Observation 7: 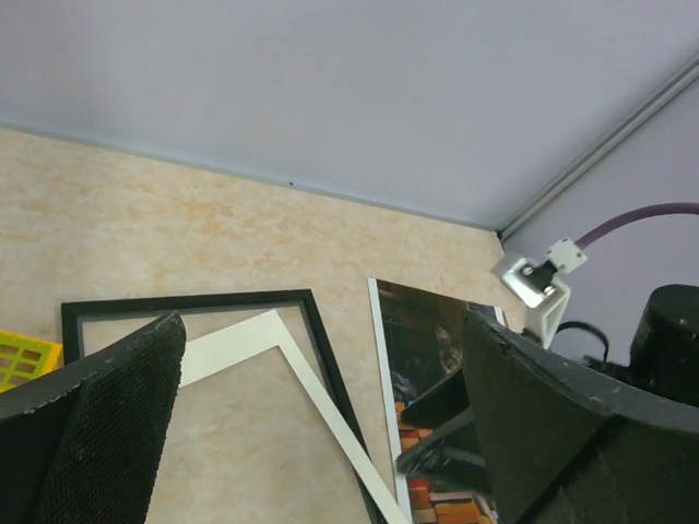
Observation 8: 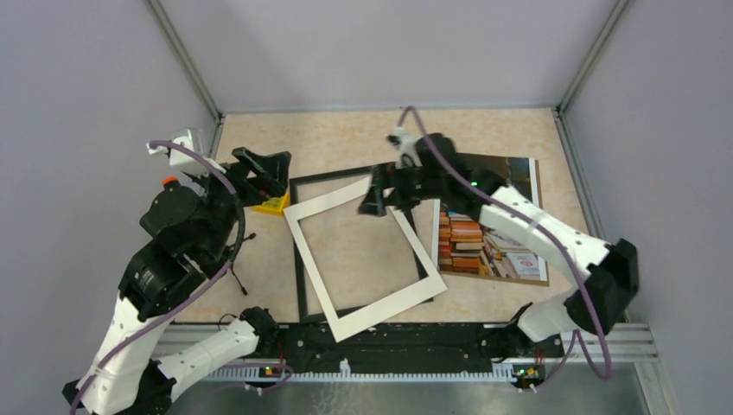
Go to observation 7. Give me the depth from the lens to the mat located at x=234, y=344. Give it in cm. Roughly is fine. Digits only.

62

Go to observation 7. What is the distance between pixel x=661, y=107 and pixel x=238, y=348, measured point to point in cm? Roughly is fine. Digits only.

85

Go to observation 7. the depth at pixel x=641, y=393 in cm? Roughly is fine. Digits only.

9

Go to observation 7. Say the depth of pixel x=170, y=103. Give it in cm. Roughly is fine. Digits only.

69

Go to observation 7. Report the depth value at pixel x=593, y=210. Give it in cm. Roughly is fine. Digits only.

97

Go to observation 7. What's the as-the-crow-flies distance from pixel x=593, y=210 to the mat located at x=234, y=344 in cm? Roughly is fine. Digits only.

76

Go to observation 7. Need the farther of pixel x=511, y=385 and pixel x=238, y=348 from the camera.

pixel x=238, y=348

